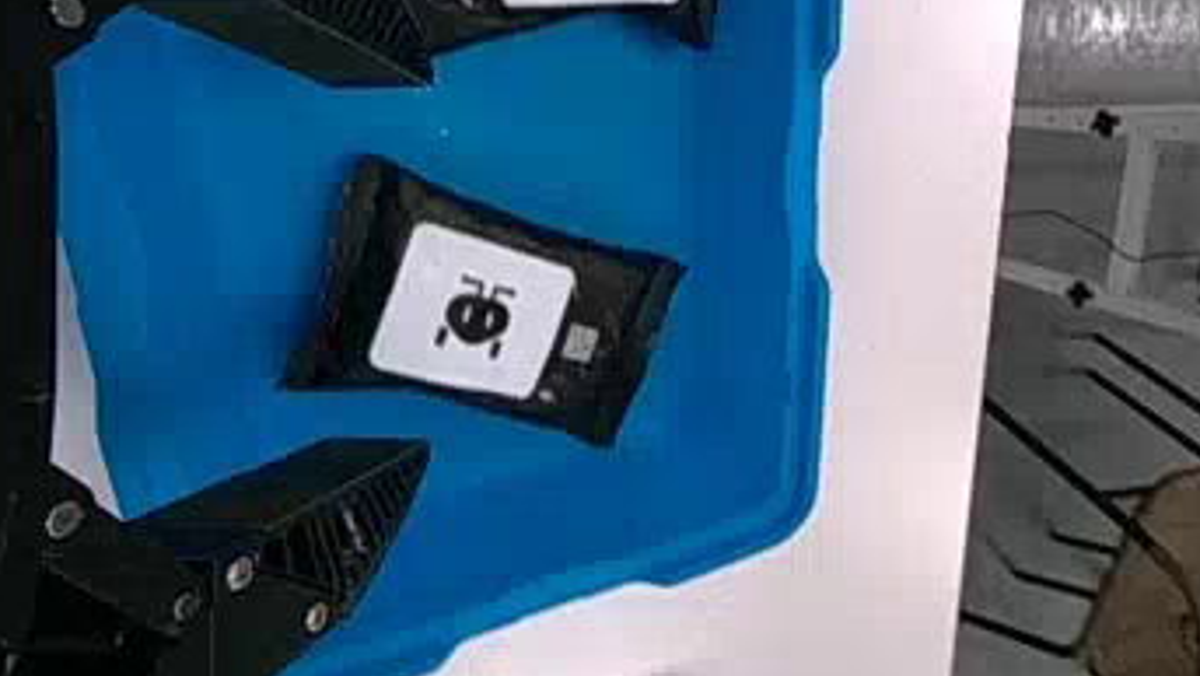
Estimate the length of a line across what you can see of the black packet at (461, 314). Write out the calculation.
Actual span: about 13.5 cm
Edge pixels: (331, 273), (641, 372)
Span in the image = sqrt((641 - 331)^2 + (372 - 273)^2) = 325 px
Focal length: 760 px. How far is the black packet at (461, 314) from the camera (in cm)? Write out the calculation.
Distance = focal length * actual span / span in the image = 760 * 13.5 / 325 = 31.6 cm
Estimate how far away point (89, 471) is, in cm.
26.2
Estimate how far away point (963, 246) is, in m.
0.448
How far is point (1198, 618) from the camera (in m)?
1.134
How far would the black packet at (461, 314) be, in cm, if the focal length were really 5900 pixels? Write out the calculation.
Distance = focal length * actual span / span in the image = 5900 * 13.5 / 325 = 245.1 cm
